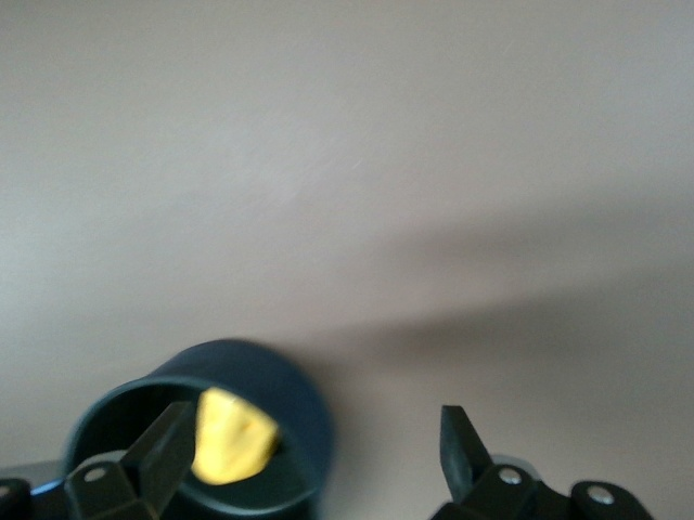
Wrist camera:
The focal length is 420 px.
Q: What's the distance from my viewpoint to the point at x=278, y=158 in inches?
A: 11.6 inches.
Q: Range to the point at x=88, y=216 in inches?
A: 12.7 inches.
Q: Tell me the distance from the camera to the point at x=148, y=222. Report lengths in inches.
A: 12.4 inches.
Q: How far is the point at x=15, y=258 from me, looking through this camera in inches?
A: 13.2 inches.
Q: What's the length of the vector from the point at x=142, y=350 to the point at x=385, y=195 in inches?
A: 9.0 inches.
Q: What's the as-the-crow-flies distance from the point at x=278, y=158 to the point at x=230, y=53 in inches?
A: 3.1 inches.
